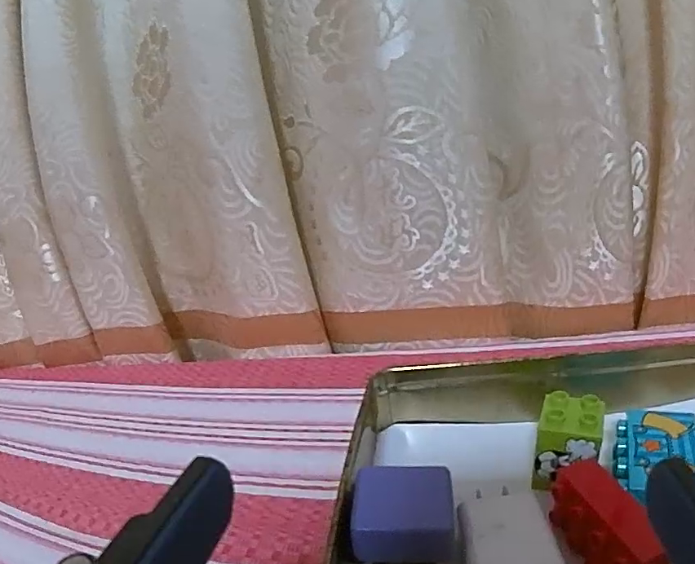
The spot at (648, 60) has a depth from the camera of 0.30 metres.
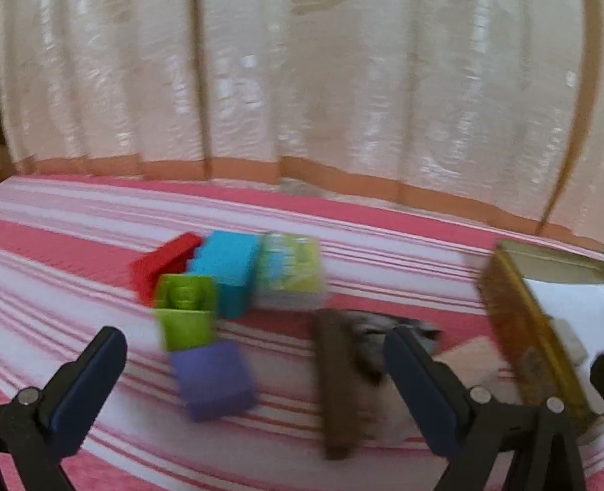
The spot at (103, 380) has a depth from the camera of 0.08 metres.
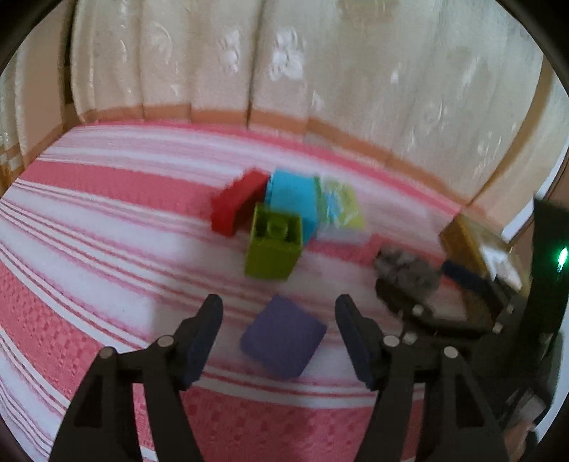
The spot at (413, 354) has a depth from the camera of 0.06 metres.
